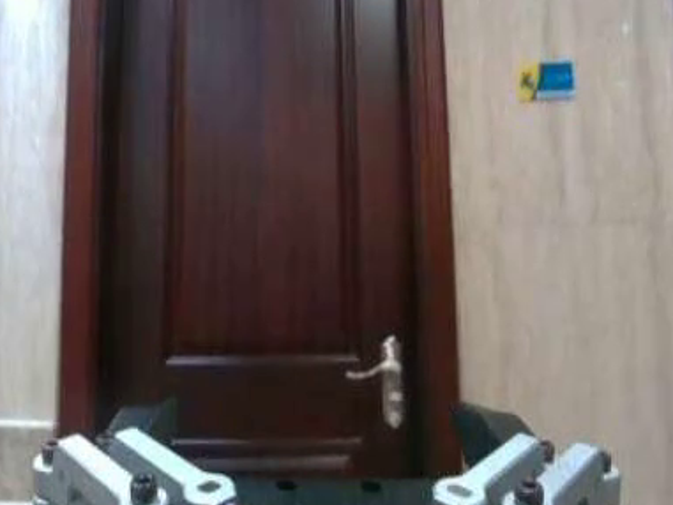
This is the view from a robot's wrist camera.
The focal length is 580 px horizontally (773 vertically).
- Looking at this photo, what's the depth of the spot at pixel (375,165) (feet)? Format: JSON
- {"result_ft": 4.3}
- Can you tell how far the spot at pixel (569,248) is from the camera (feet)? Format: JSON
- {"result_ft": 4.1}
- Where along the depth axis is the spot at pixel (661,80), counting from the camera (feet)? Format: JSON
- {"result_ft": 4.2}
